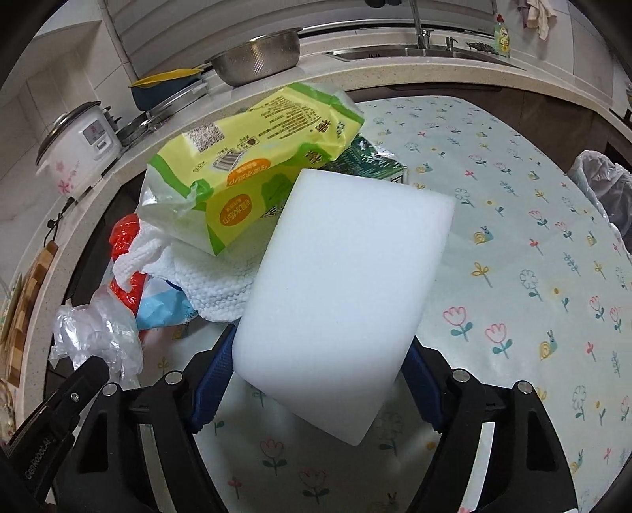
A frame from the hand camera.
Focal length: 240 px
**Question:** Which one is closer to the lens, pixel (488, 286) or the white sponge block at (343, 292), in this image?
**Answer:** the white sponge block at (343, 292)

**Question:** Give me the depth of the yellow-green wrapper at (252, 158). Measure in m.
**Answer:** 0.126 metres

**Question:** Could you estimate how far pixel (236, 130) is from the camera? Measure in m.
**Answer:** 0.144 metres

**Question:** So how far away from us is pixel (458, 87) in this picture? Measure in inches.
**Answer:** 13.4 inches

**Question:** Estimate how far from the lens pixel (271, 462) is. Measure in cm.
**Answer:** 10.6 centimetres

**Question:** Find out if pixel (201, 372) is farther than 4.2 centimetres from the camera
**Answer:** yes

